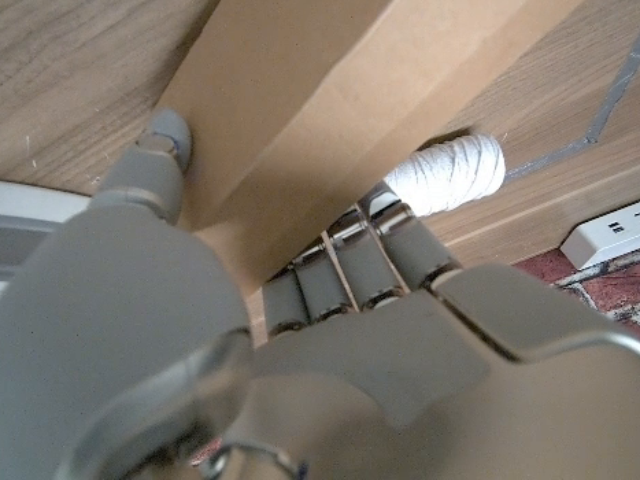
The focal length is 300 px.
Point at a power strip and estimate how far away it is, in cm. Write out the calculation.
Position in the image: (629, 226)
Opposite edges: (622, 207), (639, 249)
Size in pixels = √((639 - 622)² + (249 - 207)²) = 45 px
Real size ≈ 6.8 cm
Distance = focal length · real size / size in pixels = 300 · 6.8 / 45 = 45.3 cm
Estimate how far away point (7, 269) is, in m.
0.165
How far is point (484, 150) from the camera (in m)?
0.242
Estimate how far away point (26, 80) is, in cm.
16.4
